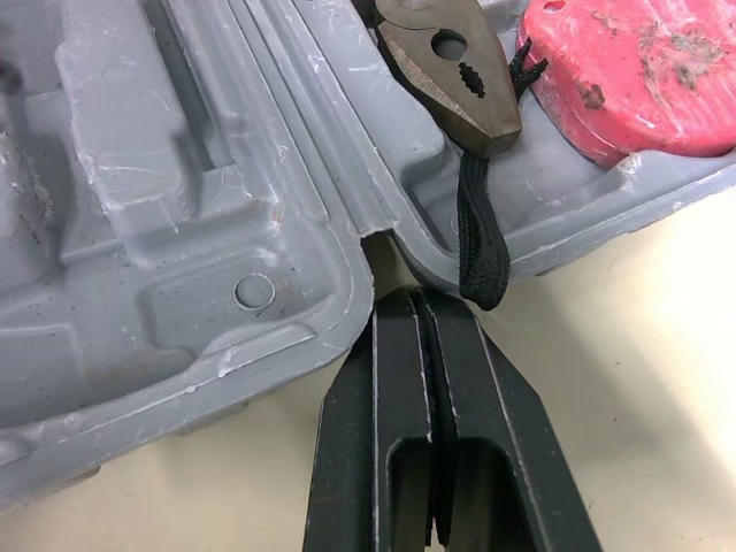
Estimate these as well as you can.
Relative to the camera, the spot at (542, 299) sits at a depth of 10.1 centimeters.
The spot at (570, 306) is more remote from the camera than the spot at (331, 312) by 2.7 centimeters.
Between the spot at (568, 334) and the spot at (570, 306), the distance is 0.7 centimeters.
